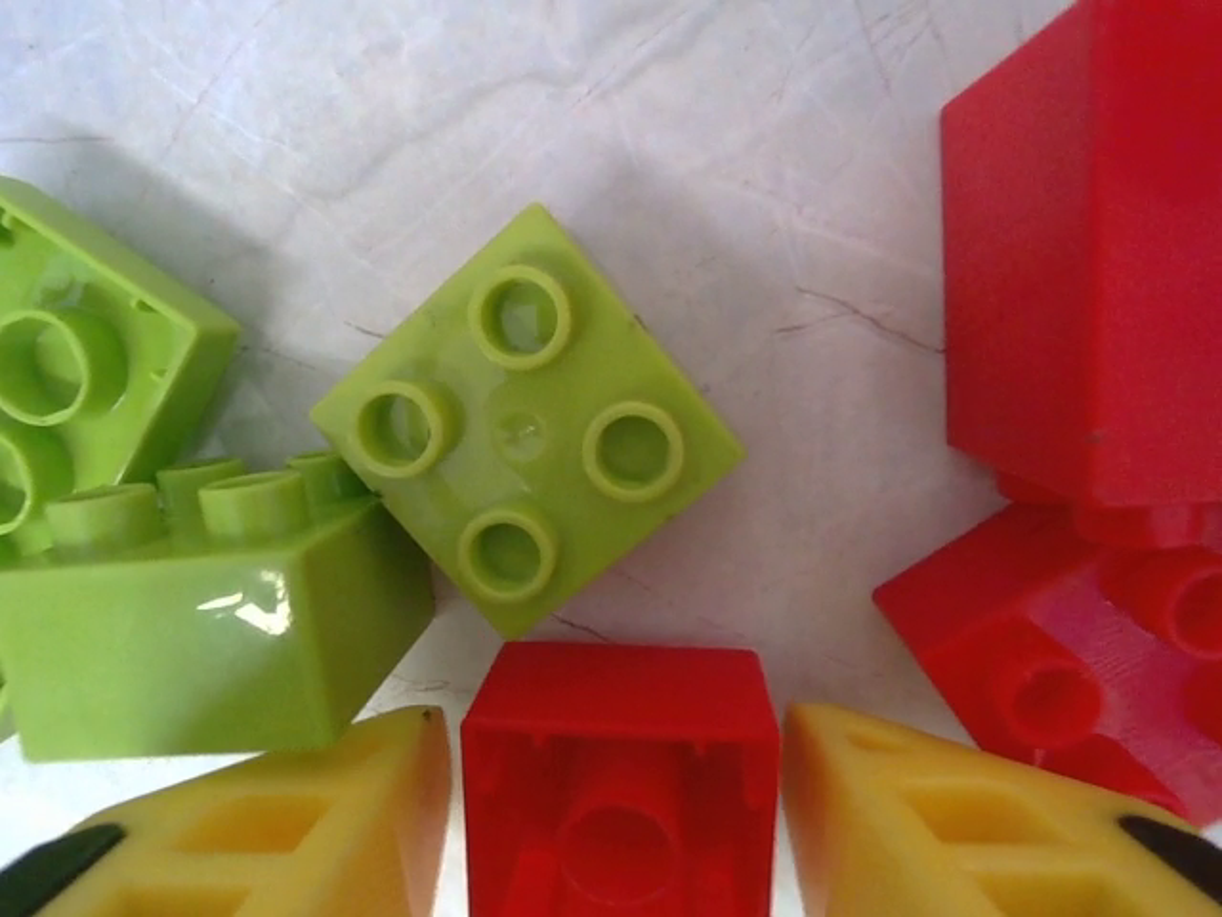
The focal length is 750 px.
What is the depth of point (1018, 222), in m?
0.066
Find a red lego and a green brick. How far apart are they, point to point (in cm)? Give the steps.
Red lego: pixel (619, 755), depth ~ 7.8 cm
Green brick: pixel (212, 614), depth ~ 6.6 cm
Gap across the image ~ 4.0 cm
Depth gap = 7.8 - 6.6 = 1.2 cm
Straight-line distance = sqrt(gap across the image**2 + depth gap**2) = sqrt(4.0**2 + 1.2**2) = 4.2 cm
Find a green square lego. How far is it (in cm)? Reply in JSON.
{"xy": [526, 440], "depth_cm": 7.3}
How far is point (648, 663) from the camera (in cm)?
9.0
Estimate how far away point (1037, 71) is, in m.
0.061
